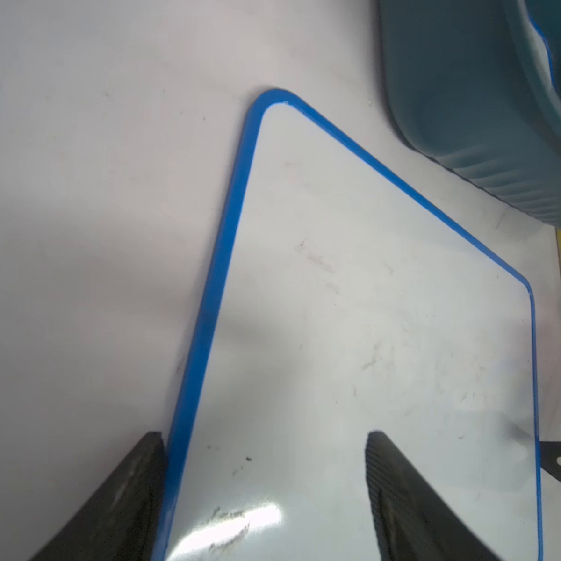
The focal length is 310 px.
To be in line with the whiteboard seen at (364,326), the fingertips should slide 4.7 centimeters right.
Along the tool axis, the whiteboard seen at (364,326) sits beyond the tool tip by 6.4 centimeters.
